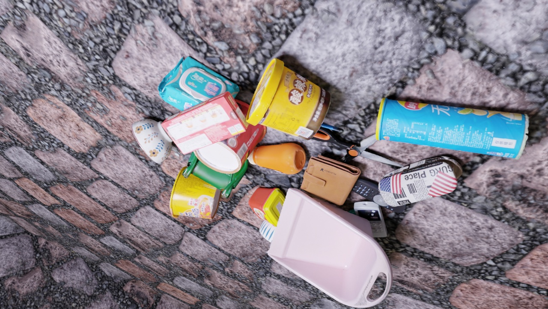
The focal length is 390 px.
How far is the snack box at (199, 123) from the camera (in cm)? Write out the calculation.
Opposite edges: (171, 140), (240, 109)
Physical span across the line of sight ≈ 13.8 cm
Span in pixels = √((240 - 171)² + (140 - 109)²) = 76 px
Depth = focal length × physical span / span in pixels = 390 × 13.8 / 76 = 70.8 cm
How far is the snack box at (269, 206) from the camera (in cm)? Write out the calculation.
Opposite edges: (277, 187), (267, 221)
Physical span across the line of sight ≈ 9.1 cm
Span in pixels = √((277 - 267)² + (221 - 187)²) = 35 px
Depth = focal length × physical span / span in pixels = 390 × 9.1 / 35 = 101.4 cm
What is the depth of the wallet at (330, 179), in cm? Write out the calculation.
Opposite edges: (305, 169), (352, 188)
Physical span across the line of sight ≈ 10.9 cm
Span in pixels = √((352 - 305)² + (188 - 169)²) = 51 px
Depth = focal length × physical span / span in pixels = 390 × 10.9 / 51 = 83.4 cm
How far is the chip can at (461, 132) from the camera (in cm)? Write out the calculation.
Opposite edges: (377, 119), (528, 137)
Physical span across the line of sight ≈ 24.1 cm
Span in pixels = √((528 - 377)² + (137 - 119)²) = 152 px
Depth = focal length × physical span / span in pixels = 390 × 24.1 / 152 = 61.8 cm
